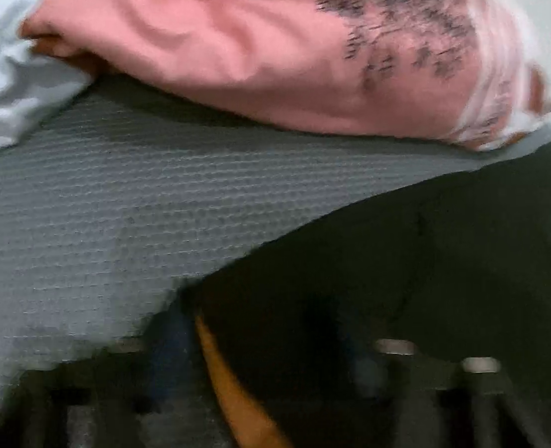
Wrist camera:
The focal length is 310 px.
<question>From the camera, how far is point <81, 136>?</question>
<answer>14.0 centimetres</answer>
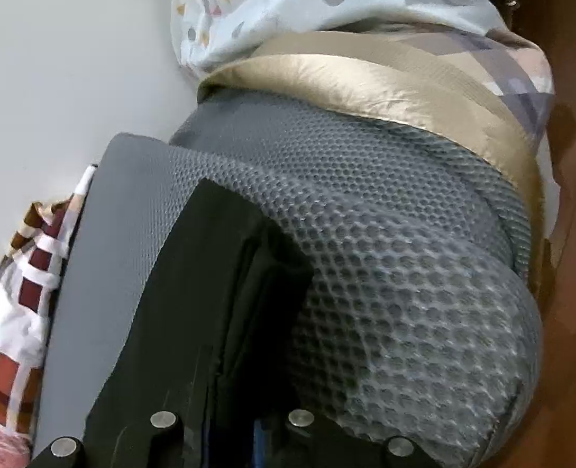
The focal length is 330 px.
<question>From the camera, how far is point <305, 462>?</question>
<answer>6.3 centimetres</answer>
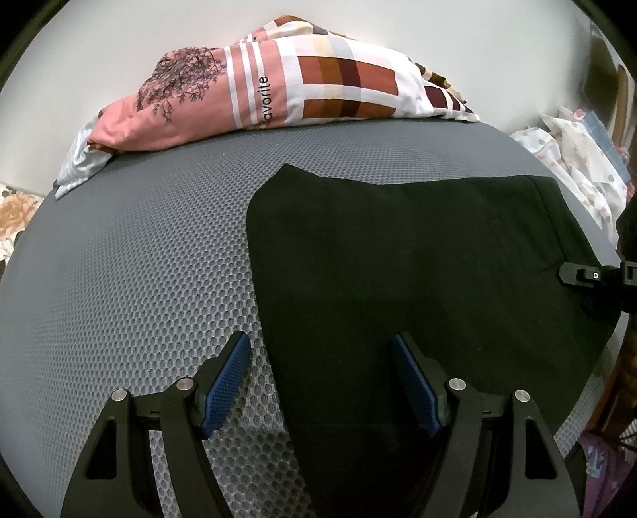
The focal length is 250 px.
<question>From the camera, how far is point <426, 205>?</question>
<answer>16.7 centimetres</answer>
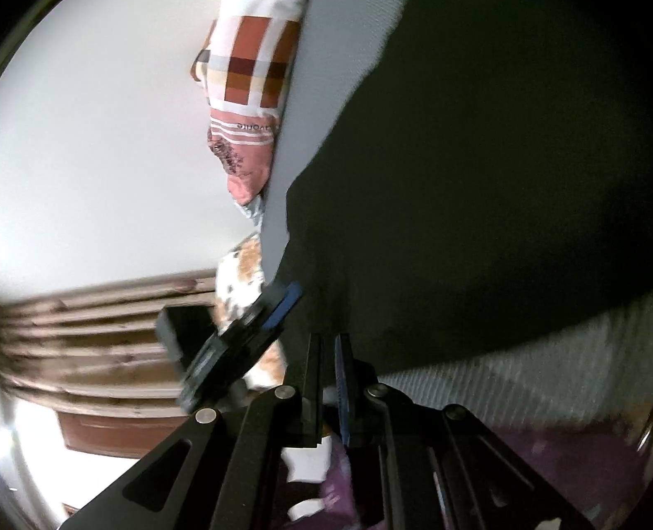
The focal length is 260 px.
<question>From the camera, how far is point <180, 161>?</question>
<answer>62.2 centimetres</answer>
